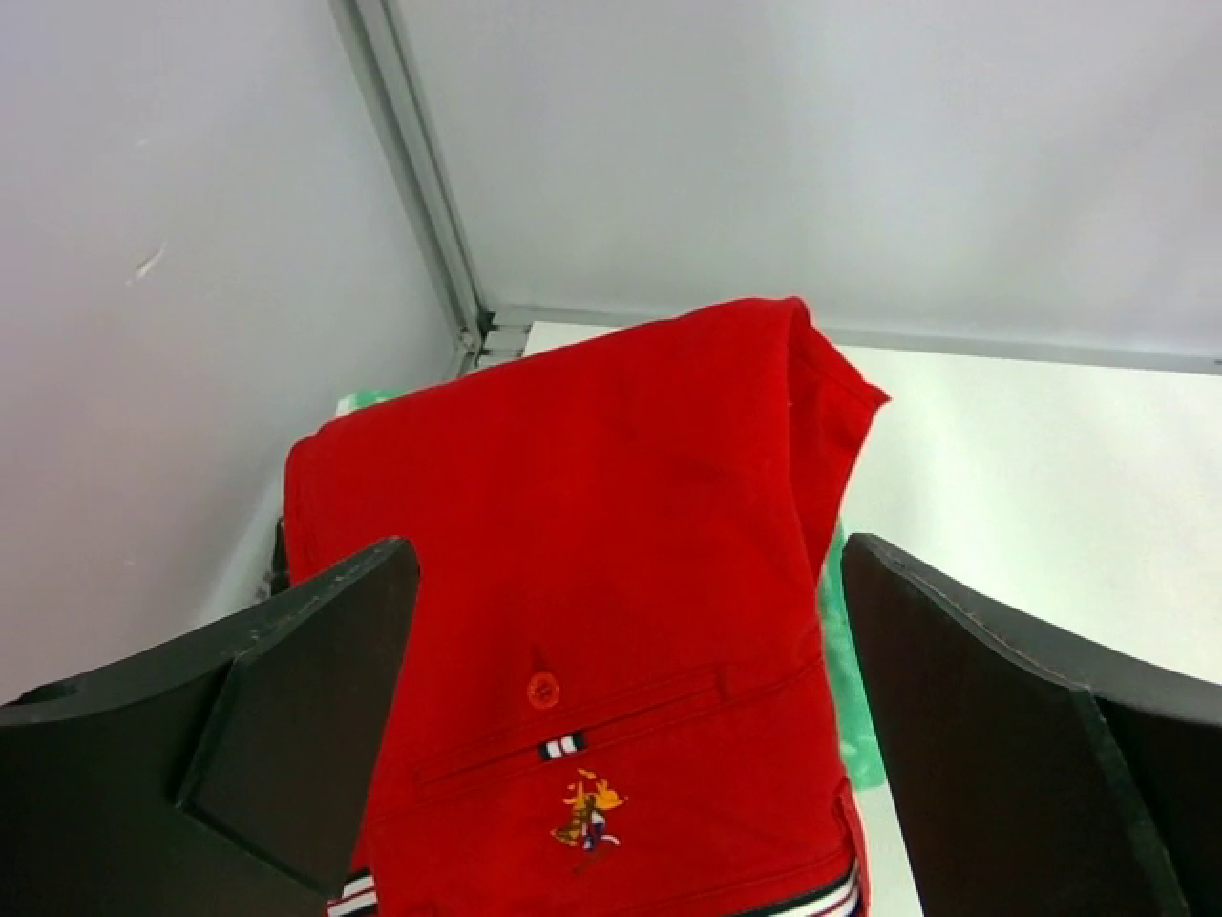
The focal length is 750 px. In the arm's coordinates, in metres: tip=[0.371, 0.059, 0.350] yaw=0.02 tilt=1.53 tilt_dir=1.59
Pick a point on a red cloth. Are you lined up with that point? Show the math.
Red cloth: at (617, 501)
Where the gripper would land if lowered vertically: (656, 772)
Gap right in the picture ≈ -0.012 m
Gap up in the picture ≈ 0.091 m
Picture right, in the arm's axes = (cos(yaw), sin(yaw)) = (cos(0.02), sin(0.02)) = (1.000, 0.020)
Picture up, in the arm's axes = (-sin(yaw), cos(yaw)) = (-0.020, 1.000)
Move = gap right * picture right + gap up * picture up = -0.012 * (1.000, 0.020) + 0.091 * (-0.020, 1.000) = (-0.014, 0.091) m
Goal = tip + move = (0.371, 0.059) + (-0.014, 0.091) = (0.357, 0.150) m
Length of the move = sqrt((-0.014)^2 + 0.091^2) = 0.092 m
Lined up (within 0.02 m)? 0.092 >= 0.02, so no
